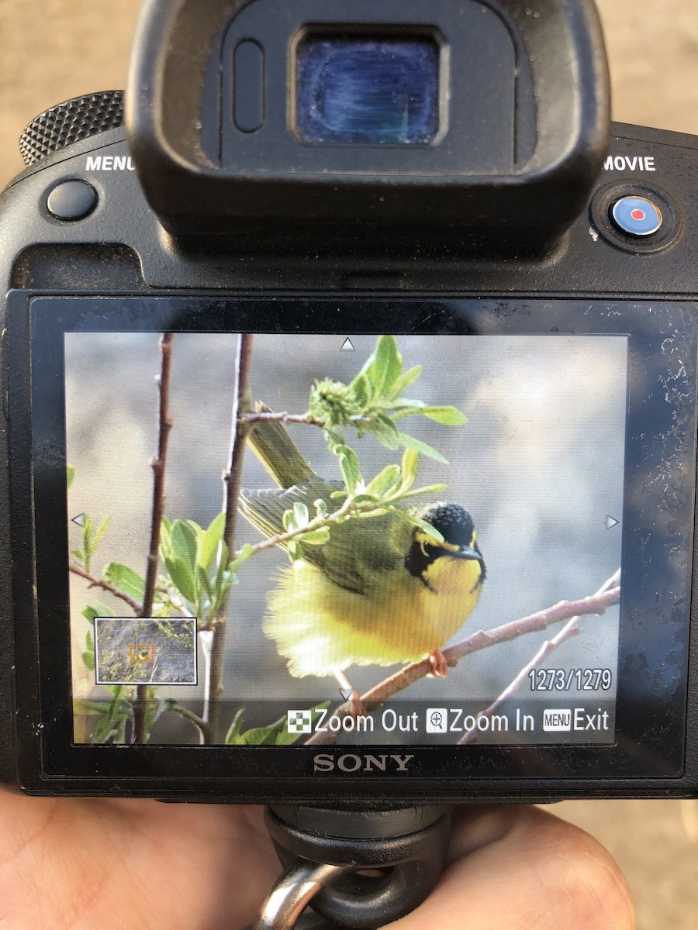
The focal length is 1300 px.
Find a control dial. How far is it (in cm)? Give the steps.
Pixel: (71, 124)
Edges: (19, 148), (122, 98)
Span in pixels = √((122 - 19)² + (148 - 98)²) = 114 px
Actual span ≈ 1.3 cm
Depth = focal length · actual span / span in pixels = 1300 · 1.3 / 114 = 14.8 cm
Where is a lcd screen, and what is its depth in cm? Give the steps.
Pixel: (348, 535)
Edges: (69, 540), (618, 535)
Span in pixels = √((618 - 69)² + (540 - 535)²) = 549 px
Actual span ≈ 6.0 cm
Depth = focal length · actual span / span in pixels = 1300 · 6.0 / 549 = 14.2 cm
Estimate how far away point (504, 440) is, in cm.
14.2
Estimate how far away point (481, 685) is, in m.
0.144
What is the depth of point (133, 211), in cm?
14.3
